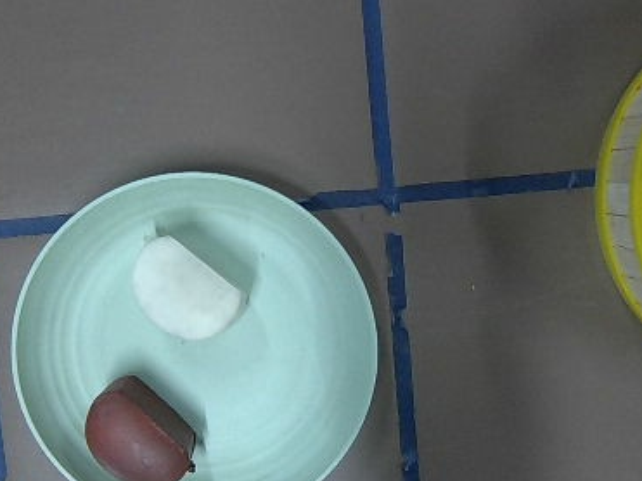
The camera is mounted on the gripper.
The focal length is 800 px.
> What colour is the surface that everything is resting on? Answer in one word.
Grey
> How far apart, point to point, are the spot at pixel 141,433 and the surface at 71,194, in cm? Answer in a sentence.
It comes to 14 cm.
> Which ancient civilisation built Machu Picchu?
The Inca
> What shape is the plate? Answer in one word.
Round
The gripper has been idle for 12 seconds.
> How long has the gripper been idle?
12 seconds
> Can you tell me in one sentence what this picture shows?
A pale green plate holding a white object and a dark reddish-brown object sits on a grey surface marked with blue tape, with part of a yellow-rimmed item at the right edge.
